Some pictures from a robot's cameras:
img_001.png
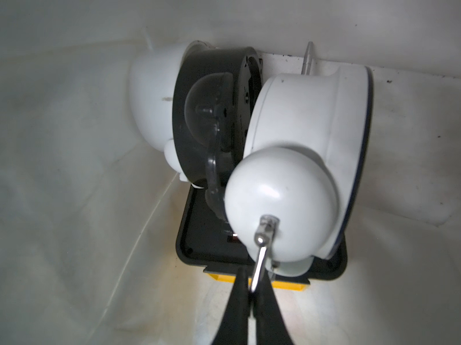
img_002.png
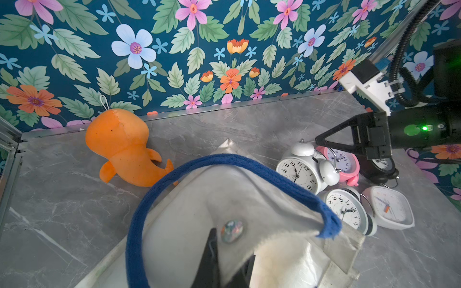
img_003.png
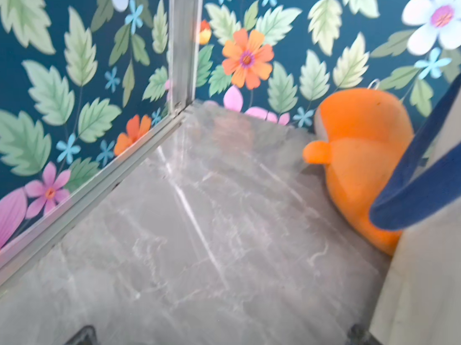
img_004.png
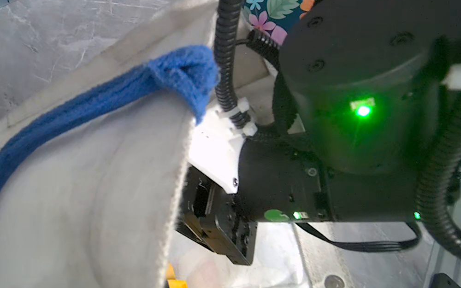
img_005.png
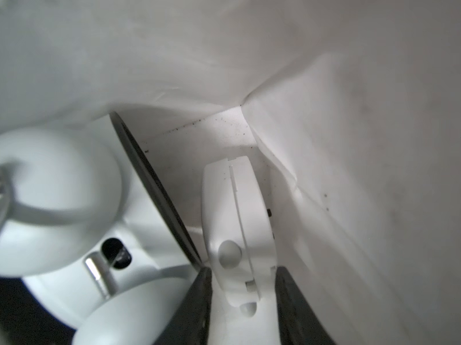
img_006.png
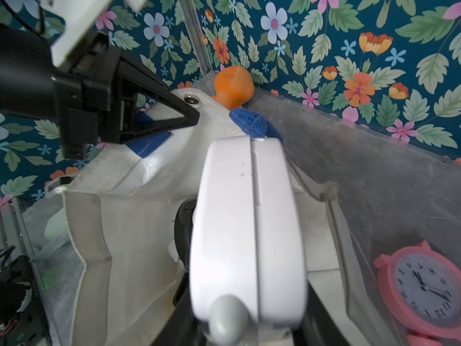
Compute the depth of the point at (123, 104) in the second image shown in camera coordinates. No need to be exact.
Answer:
18 inches.
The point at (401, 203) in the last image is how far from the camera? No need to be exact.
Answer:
14 inches.
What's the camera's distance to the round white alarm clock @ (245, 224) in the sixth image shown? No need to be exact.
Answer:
3 inches.
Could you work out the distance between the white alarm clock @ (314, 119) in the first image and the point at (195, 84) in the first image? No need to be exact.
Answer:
3 inches.
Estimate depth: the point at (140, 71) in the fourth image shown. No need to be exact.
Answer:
4 inches.
